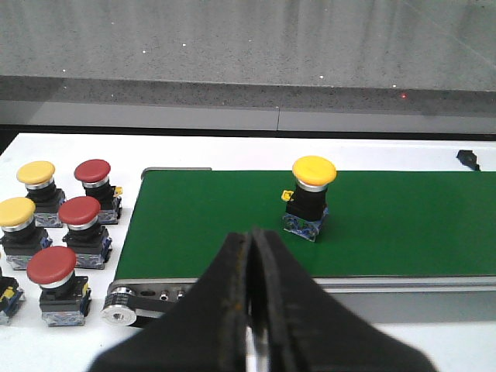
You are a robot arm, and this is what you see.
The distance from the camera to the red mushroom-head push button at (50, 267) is 316mm.
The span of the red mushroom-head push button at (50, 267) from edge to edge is 37mm.
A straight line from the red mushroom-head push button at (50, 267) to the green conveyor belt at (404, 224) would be 325mm long.
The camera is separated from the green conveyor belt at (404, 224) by 380mm.
